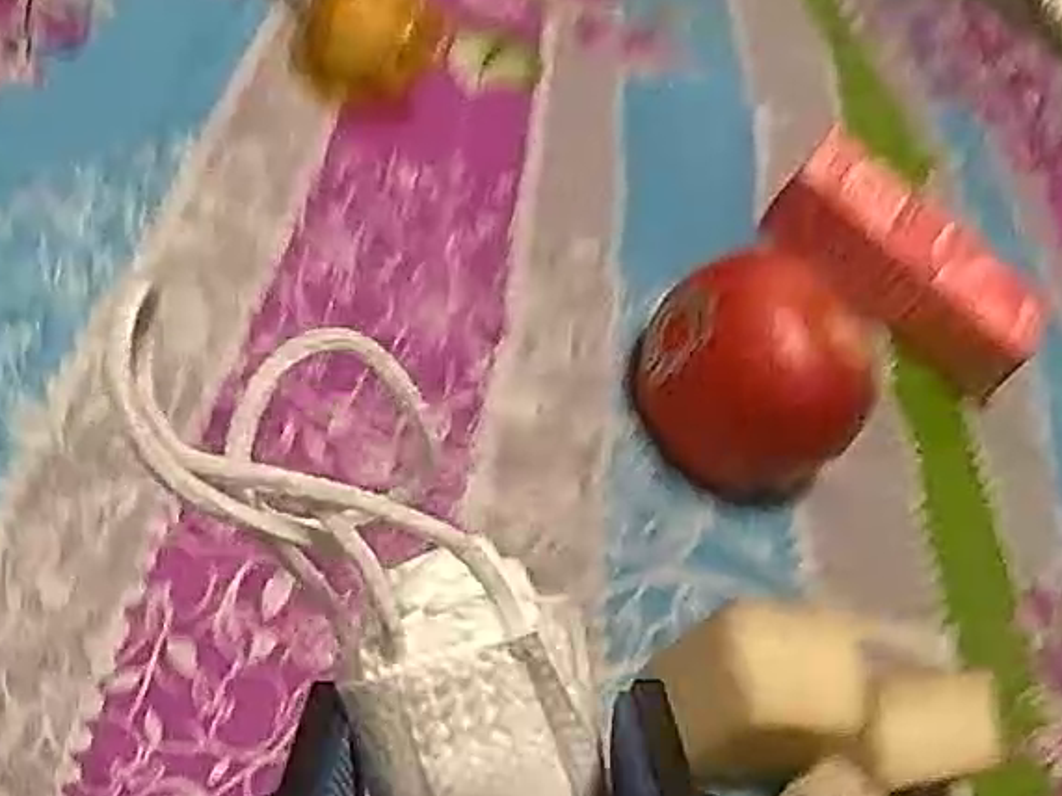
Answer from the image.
- the red apple @ <756, 367> grasp width: 0.077 m
- farther from camera (the red apple @ <756, 367> vs the pink carton @ <849, 214>): the pink carton
